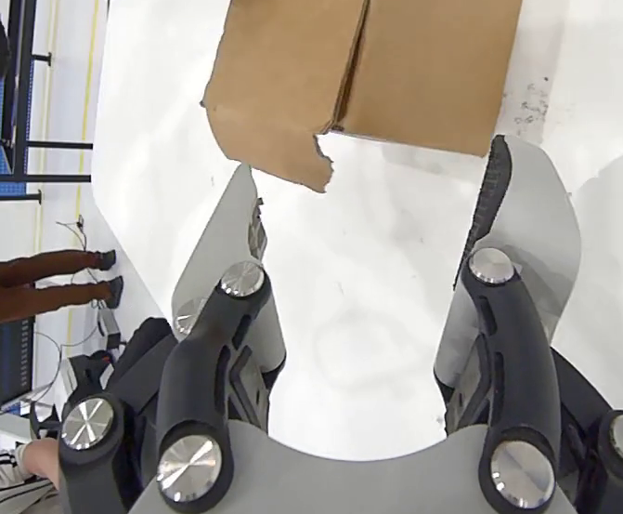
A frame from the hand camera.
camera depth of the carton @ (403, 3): 12 cm
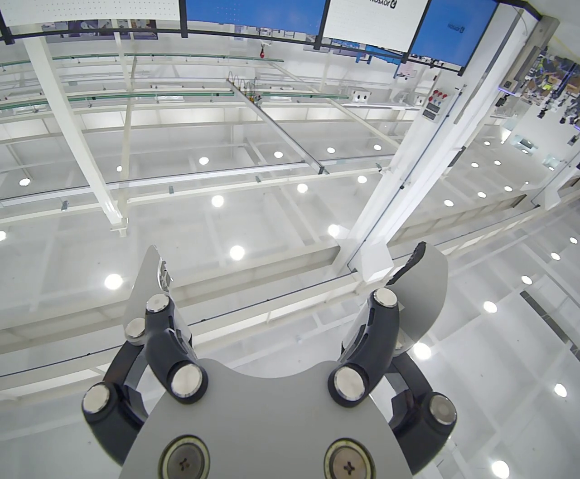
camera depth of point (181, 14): 119 cm
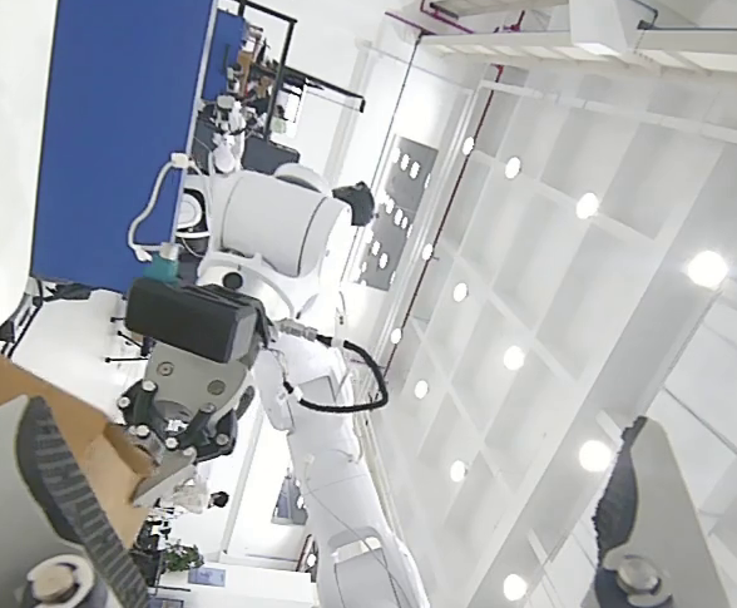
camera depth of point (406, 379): 908 cm
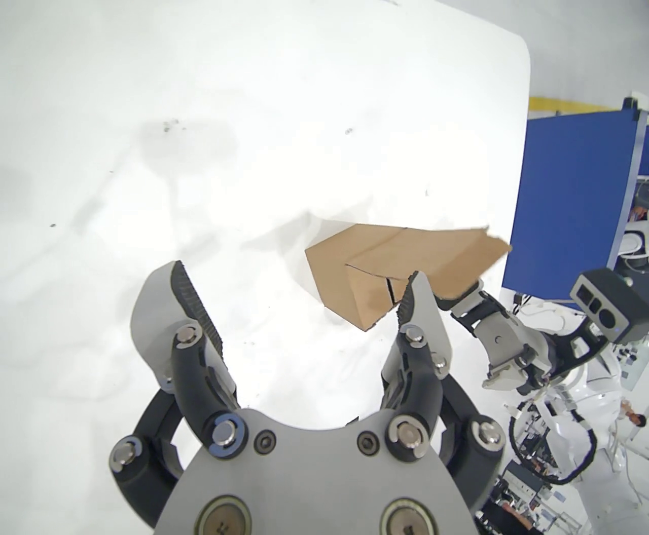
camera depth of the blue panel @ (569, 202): 69 cm
